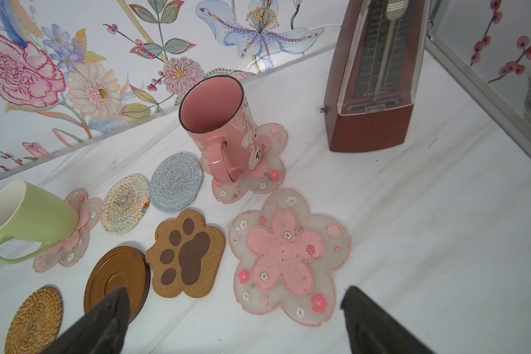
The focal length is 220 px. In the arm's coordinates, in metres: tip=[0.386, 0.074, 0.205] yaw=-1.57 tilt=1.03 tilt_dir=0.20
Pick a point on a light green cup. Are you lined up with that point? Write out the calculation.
Light green cup: pixel (27, 214)
Where the gripper would land if it went straight down: (283, 306)
Offset right in the image ≈ -0.362 m
Offset up in the image ≈ 0.119 m
Image right, in the arm's axes = (cos(yaw), sin(yaw)) = (cos(-1.57), sin(-1.57)) = (0.001, -1.000)
Image up, in the arm's axes = (-sin(yaw), cos(yaw)) = (1.000, 0.001)
Move = offset right × image right + offset up × image up = -0.362 × (0.001, -1.000) + 0.119 × (1.000, 0.001) = (0.119, 0.362) m
Target = tip + move = (0.386, 0.074) + (0.119, 0.362) = (0.505, 0.436) m
Distance to move = √(0.119² + 0.362²) = 0.381 m
Lined up (within 0.02 m)? 0.381 ≥ 0.02, so no
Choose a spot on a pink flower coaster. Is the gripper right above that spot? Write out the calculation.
Pink flower coaster: pixel (290, 245)
Where the gripper would land if it went straight down: (283, 306)
Offset right in the image ≈ 0.016 m
Offset up in the image ≈ 0.064 m
Image right, in the arm's axes = (cos(yaw), sin(yaw)) = (cos(-1.57), sin(-1.57)) = (0.001, -1.000)
Image up, in the arm's axes = (-sin(yaw), cos(yaw)) = (1.000, 0.001)
Move = offset right × image right + offset up × image up = 0.016 × (0.001, -1.000) + 0.064 × (1.000, 0.001) = (0.064, -0.016) m
Target = tip + move = (0.386, 0.074) + (0.064, -0.016) = (0.450, 0.058) m
Distance to move = √(0.064² + (-0.016)²) = 0.066 m
Lined up (within 0.02 m)? 0.066 ≥ 0.02, so no
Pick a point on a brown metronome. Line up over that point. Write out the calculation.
Brown metronome: pixel (380, 43)
Where the gripper would land if it went straight down: (283, 306)
Offset right in the image ≈ 0.133 m
Offset up in the image ≈ 0.201 m
Image right, in the arm's axes = (cos(yaw), sin(yaw)) = (cos(-1.57), sin(-1.57)) = (0.001, -1.000)
Image up, in the arm's axes = (-sin(yaw), cos(yaw)) = (1.000, 0.001)
Move = offset right × image right + offset up × image up = 0.133 × (0.001, -1.000) + 0.201 × (1.000, 0.001) = (0.201, -0.133) m
Target = tip + move = (0.386, 0.074) + (0.201, -0.133) = (0.587, -0.059) m
Distance to move = √(0.201² + (-0.133)²) = 0.241 m
Lined up before the move (within 0.02 m)? 0.241 ≥ 0.02, so no
